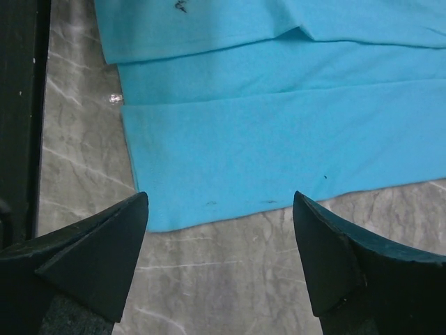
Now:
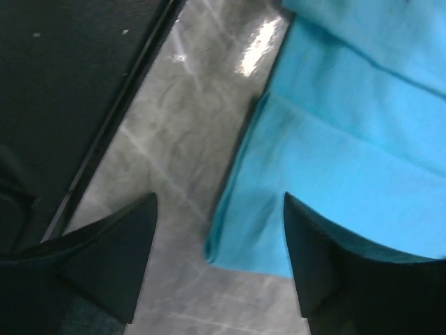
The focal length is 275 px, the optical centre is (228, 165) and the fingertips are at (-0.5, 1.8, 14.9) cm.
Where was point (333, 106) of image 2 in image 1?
[173, 92]
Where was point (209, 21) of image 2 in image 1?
[65, 65]
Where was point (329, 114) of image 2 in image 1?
[175, 97]
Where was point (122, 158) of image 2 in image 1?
[52, 166]
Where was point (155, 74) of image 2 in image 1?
[48, 108]
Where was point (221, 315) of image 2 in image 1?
[180, 257]
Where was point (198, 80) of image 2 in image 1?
[76, 99]
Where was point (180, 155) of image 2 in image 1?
[88, 149]
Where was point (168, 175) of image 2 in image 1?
[86, 165]
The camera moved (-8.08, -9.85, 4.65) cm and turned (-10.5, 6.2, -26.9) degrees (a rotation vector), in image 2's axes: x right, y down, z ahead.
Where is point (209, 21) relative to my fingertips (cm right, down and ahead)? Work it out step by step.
Match in image 1: (65, 65)
Lens distortion: small
With the camera's turn undone = (65, 65) rotated by (10.5, -6.2, 26.9) degrees = (90, -91)
Disparity in x = 90 - 209 = -119 px
Pixels from centre = 90 - 228 = -138 px
Depth = (focal length * move right - pixels from centre * move ahead) / disparity = (275 * (-8.08) - (-138) * 4.65) / (-119) = (-2222 - (-641.7)) / (-119) = -1580.3 / (-119) = 13.3 cm
Right of the camera = (x - centre x) * depth / focal length = (209 - 228) * 13.3 / 275 = -0.9 cm
Down from the camera = (y - centre y) * depth / focal length = (21 - 165) * 13.3 / 275 = -7.0 cm
Offset = (right, down, depth) - fingertips = (-0.9, -7.0, 13.3) - (-0.5, 1.8, 14.9) = (-0.4, -8.8, -1.6) cm
Is that point where the fingertips would close? no
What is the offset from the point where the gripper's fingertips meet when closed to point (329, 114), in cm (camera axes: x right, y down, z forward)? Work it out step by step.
Match in image 1: (175, 97)
Lens distortion: small
With the camera's turn undone = (175, 97) rotated by (10.5, -6.2, 26.9) degrees = (192, 14)
Disparity in x = 192 - 329 = -137 px
Pixels from centre = 192 - 228 = -36 px
Depth = (focal length * move right - pixels from centre * move ahead) / disparity = (275 * (-8.08) - (-36) * 4.65) / (-137) = (-2222 - (-167.4)) / (-137) = -2054.6 / (-137) = 15.0 cm
Right of the camera = (x - centre x) * depth / focal length = (329 - 228) * 15.0 / 275 = 5.5 cm
Down from the camera = (y - centre y) * depth / focal length = (114 - 165) * 15.0 / 275 = -2.8 cm
Offset = (right, down, depth) - fingertips = (5.5, -2.8, 15.0) - (-0.5, 1.8, 14.9) = (6.0, -4.6, 0.1) cm
Is that point where the fingertips would close? no
